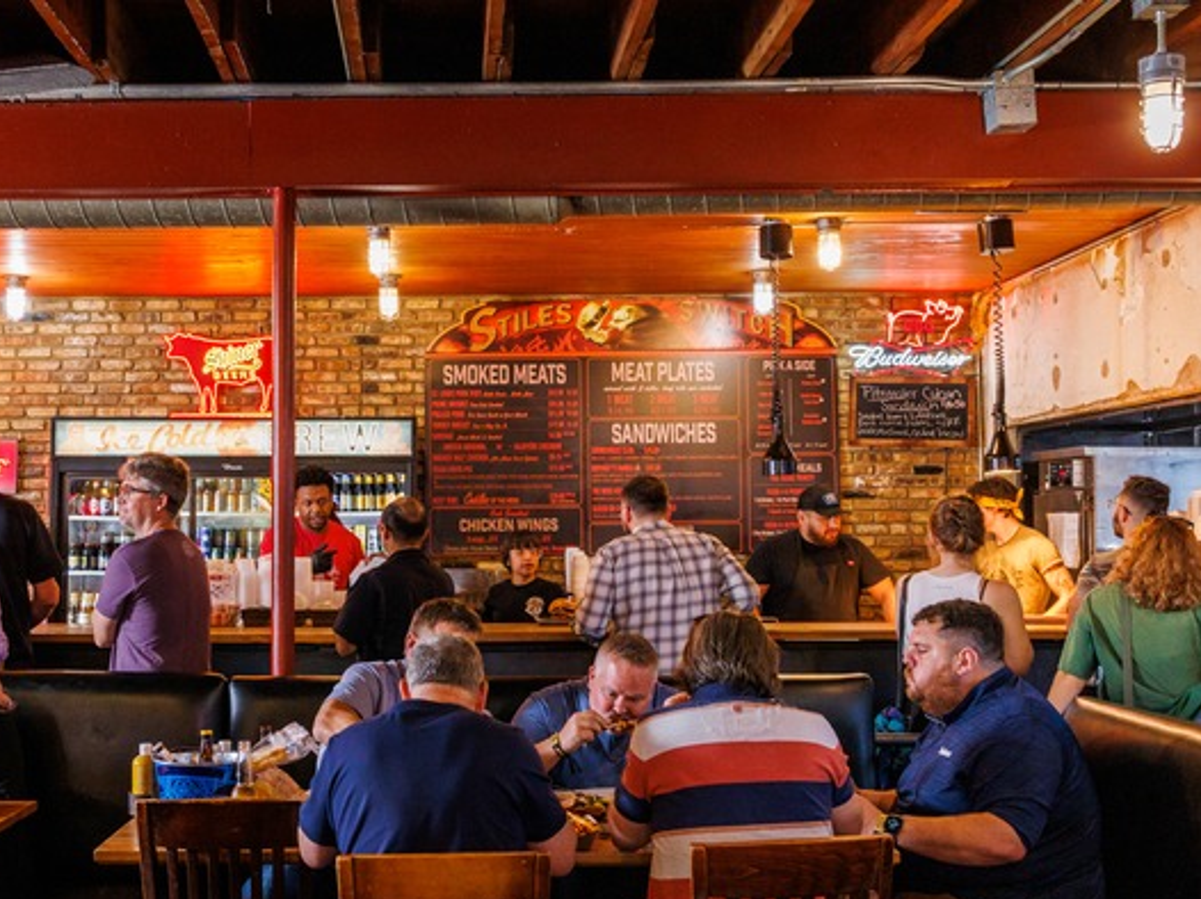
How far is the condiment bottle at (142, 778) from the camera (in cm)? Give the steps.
Endpoints: (150, 743), (129, 812)
Physical size ≈ 19.7 cm
Size in pixels = √((150 − 129)² + (812 − 743)²) = 72 px
Focal length ≈ 1450 px
Depth = focal length × physical size ÷ size in pixels = 1450 × 19.7 ÷ 72 = 396.7 cm
